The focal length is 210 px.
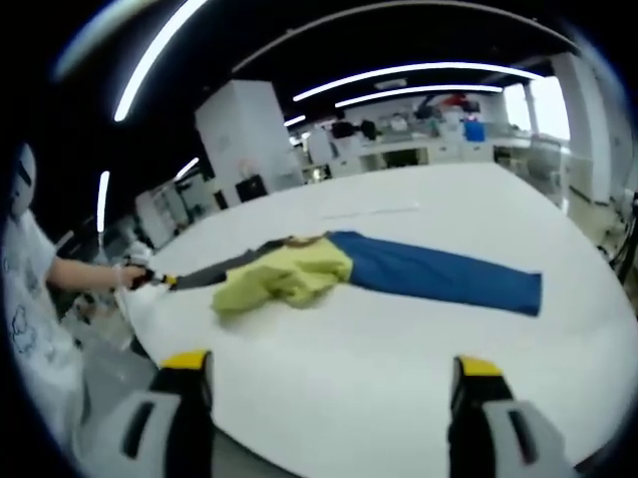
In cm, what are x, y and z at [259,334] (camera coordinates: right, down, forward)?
(-9.4, 14.5, 29.2)

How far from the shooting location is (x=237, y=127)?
264.3cm

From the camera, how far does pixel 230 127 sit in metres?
2.67

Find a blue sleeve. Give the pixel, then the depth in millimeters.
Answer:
[439, 280], 267 millimeters

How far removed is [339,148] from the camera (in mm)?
2548

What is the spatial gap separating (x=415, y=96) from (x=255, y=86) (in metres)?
4.54

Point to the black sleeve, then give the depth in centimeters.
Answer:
[214,268], 59.3 centimeters

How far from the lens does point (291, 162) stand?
2856 millimetres

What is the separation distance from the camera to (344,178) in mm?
1168

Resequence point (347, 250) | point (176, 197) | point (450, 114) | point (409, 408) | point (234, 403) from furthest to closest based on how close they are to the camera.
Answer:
point (176, 197) → point (450, 114) → point (347, 250) → point (234, 403) → point (409, 408)

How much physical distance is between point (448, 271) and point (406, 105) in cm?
643.0

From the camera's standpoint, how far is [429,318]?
221 mm

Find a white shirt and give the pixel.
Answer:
(28, 320)

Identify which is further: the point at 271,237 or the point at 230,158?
the point at 230,158

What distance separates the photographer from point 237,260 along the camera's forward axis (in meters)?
0.58

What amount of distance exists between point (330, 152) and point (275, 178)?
984 mm

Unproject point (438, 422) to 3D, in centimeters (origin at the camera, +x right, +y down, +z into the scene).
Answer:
(10.5, 15.9, 10.8)

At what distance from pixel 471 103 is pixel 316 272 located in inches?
234.17

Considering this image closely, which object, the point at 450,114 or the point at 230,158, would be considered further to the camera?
the point at 230,158

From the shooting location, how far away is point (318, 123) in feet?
17.01
